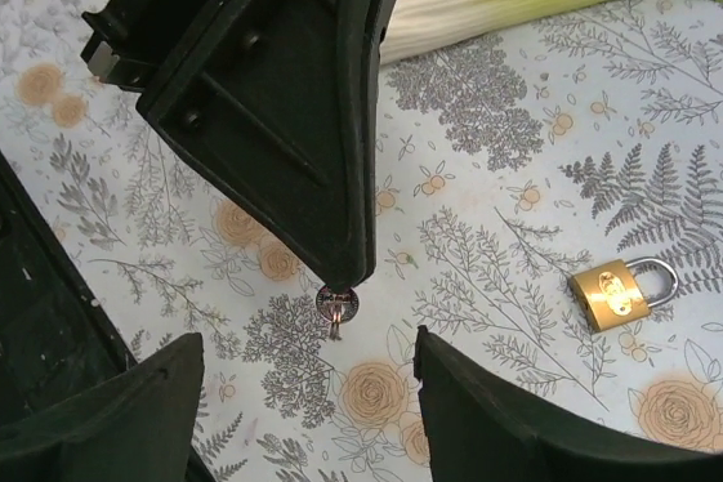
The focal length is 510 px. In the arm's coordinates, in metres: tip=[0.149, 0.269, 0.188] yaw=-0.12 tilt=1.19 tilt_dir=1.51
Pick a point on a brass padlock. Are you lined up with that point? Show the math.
Brass padlock: pixel (610, 295)
Where the gripper would land if lowered straight down: (353, 395)
Gap right in the picture ≈ 0.153 m
Gap up in the picture ≈ 0.054 m
Picture right, in the arm's axes = (cos(yaw), sin(yaw)) = (cos(-0.12), sin(-0.12)) = (0.993, -0.120)
Picture up, in the arm's axes = (-sin(yaw), cos(yaw)) = (0.120, 0.993)
Move = gap right × picture right + gap up × picture up = 0.153 × (0.993, -0.120) + 0.054 × (0.120, 0.993) = (0.158, 0.035) m
New position = tip + move = (0.149, 0.269) + (0.158, 0.035) = (0.307, 0.304) m
Length of the move = √(0.158² + 0.035²) = 0.162 m
Lined up (within 0.02 m)? 0.162 ≥ 0.02, so no
